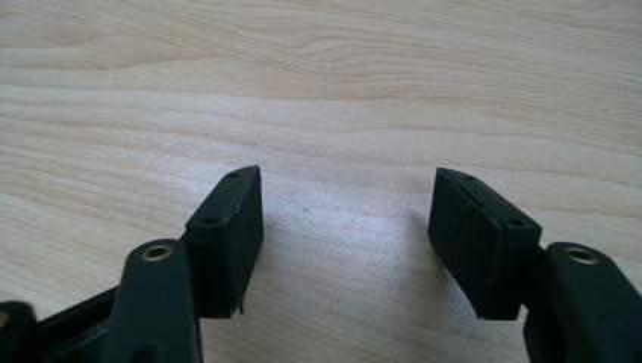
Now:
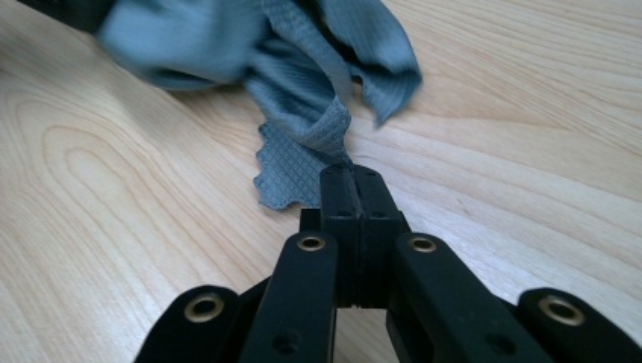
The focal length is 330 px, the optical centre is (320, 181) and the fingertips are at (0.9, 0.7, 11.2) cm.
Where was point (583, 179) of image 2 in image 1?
[227, 91]
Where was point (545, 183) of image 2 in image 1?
[195, 102]
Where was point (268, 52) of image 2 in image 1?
out of view
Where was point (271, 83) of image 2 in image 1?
out of view
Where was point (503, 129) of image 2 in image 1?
[166, 67]
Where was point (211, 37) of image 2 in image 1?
out of view
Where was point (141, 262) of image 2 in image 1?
out of view
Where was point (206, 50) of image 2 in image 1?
out of view
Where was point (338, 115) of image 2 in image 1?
out of view
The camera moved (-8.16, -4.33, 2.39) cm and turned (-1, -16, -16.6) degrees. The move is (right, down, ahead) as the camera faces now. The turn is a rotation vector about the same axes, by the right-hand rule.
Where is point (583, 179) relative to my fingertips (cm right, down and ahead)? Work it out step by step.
In image 1: (227, 91)
Lens distortion: small
With the camera's turn undone = (227, 91) rotated by (1, 16, 16.6) degrees = (349, 78)
Disparity in x = 349 - 583 = -234 px
Pixels from centre = 349 - 320 = 29 px
Depth = (focal length * move right - pixels from centre * move ahead) / disparity = (330 * (-8.16) - 29 * 2.39) / (-234) = (-2692.8 - 69.31) / (-234) = -2762.11 / (-234) = 11.8 cm
Right of the camera = (x - centre x) * depth / focal length = (583 - 320) * 11.8 / 330 = 9.4 cm
Down from the camera = (y - centre y) * depth / focal length = (179 - 181) * 11.8 / 330 = -0.1 cm
Offset = (right, down, depth) - fingertips = (9.4, -0.1, 11.8) - (0.9, 0.7, 11.2) = (8.5, -0.8, 0.6) cm
Would closing now pinch that exact spot? no
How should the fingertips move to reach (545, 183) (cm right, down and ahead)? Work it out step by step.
In image 1: (195, 102)
Lens distortion: small
With the camera's turn undone = (195, 102) rotated by (1, 16, 16.6) degrees = (318, 82)
Disparity in x = 318 - 545 = -227 px
Pixels from centre = 318 - 320 = -2 px
Depth = (focal length * move right - pixels from centre * move ahead) / disparity = (330 * (-8.16) - (-2) * 2.39) / (-227) = (-2692.8 - (-4.78)) / (-227) = -2688.02 / (-227) = 11.8 cm
Right of the camera = (x - centre x) * depth / focal length = (545 - 320) * 11.8 / 330 = 8.0 cm
Down from the camera = (y - centre y) * depth / focal length = (183 - 181) * 11.8 / 330 = 0.1 cm
Offset = (right, down, depth) - fingertips = (8.0, 0.1, 11.8) - (0.9, 0.7, 11.2) = (7.1, -0.6, 0.6) cm
Would closing now pinch that exact spot? no
